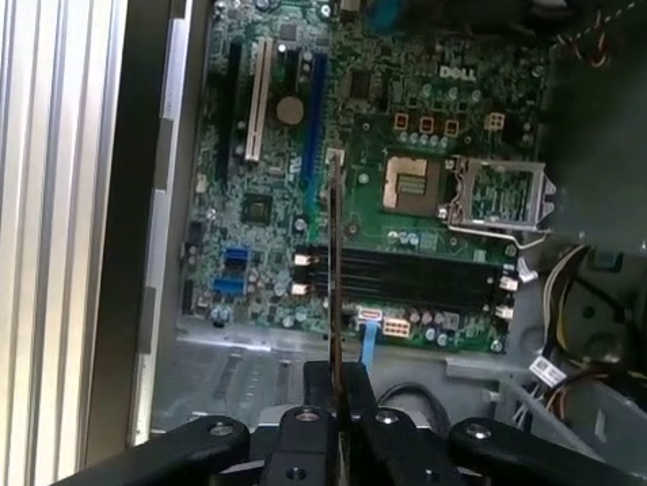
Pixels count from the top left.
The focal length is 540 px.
Is it the case that pixel x=469, y=448 lies farther from the camera than pixel x=468, y=238? Answer: no
What's the distance from my viewpoint to pixel x=472, y=201? Answer: About 40.0 centimeters from the camera.
Give me the depth of pixel x=464, y=273. Answer: Estimated at 39.9 centimeters.
Along the viewing direction, how far away is pixel x=238, y=198? Answer: Maybe 39.3 centimeters.
How much distance separates the camera from pixel x=316, y=40? Answer: Its depth is about 38.4 centimeters.
